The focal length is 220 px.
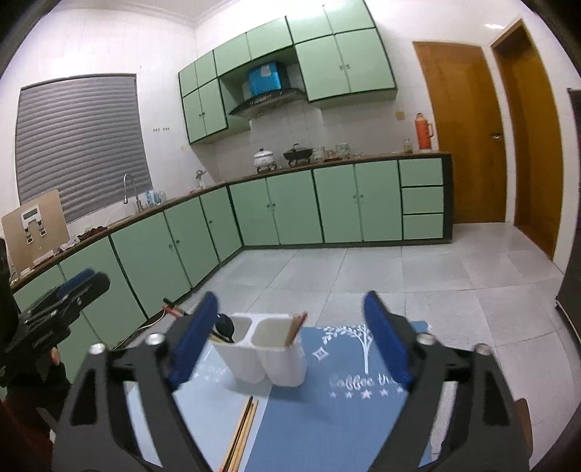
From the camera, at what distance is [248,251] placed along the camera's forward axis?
7.994 ft

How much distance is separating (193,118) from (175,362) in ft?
9.220

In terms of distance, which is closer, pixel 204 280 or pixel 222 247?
pixel 204 280

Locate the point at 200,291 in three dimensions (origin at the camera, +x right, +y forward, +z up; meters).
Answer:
(-0.766, 1.745, -0.460)

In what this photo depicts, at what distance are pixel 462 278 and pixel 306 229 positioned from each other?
56.35 inches

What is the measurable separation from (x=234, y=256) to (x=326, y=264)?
105.4 centimetres

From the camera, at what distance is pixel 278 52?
1.583 m

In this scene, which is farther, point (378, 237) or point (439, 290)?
point (378, 237)

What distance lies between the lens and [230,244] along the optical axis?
2.276 metres

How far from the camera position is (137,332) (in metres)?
1.233

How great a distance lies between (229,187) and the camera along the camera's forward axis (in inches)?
88.79

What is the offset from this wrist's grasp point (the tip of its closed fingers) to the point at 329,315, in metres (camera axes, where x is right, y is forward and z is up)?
(0.221, 1.096, -0.415)

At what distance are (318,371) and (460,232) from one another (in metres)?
2.133

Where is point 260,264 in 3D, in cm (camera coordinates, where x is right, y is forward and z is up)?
(-29.0, 206.4, -25.2)

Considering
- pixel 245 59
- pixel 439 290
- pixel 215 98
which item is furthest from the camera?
pixel 215 98

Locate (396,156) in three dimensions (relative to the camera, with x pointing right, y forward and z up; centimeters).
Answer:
(82.6, 152.2, 63.6)

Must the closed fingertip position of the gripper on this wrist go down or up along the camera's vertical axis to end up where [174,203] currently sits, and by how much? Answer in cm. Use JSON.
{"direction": "up", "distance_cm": 30.7}

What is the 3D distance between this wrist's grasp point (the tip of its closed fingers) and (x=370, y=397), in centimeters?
29.9

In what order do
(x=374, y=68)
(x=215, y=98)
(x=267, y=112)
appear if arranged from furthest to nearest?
(x=267, y=112), (x=215, y=98), (x=374, y=68)

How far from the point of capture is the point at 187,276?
1.695 meters

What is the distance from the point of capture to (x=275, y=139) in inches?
94.50

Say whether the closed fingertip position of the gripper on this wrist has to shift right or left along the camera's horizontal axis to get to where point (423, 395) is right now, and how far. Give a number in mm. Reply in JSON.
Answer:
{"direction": "right", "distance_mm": 44}

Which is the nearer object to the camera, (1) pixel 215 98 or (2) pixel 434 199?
(2) pixel 434 199

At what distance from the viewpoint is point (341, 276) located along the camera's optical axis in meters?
1.595

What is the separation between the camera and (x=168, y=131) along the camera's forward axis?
81.06 inches

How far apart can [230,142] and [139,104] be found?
1305 millimetres

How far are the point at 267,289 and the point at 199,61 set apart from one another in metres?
2.634
